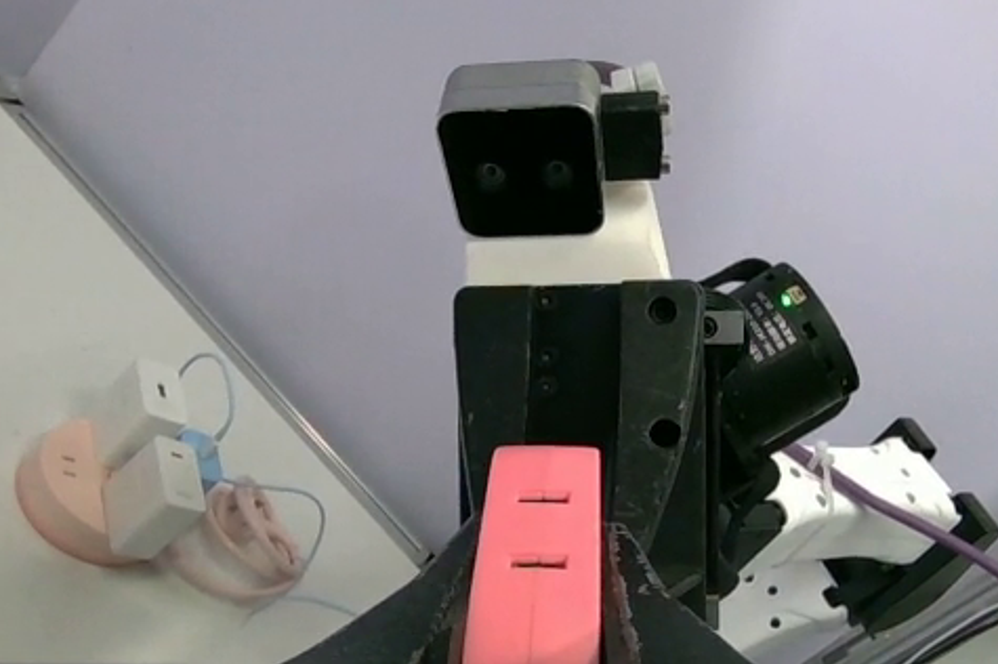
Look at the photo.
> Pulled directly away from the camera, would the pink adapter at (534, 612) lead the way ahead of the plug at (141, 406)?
no
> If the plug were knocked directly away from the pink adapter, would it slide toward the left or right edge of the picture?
left
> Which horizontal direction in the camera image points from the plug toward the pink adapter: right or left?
right
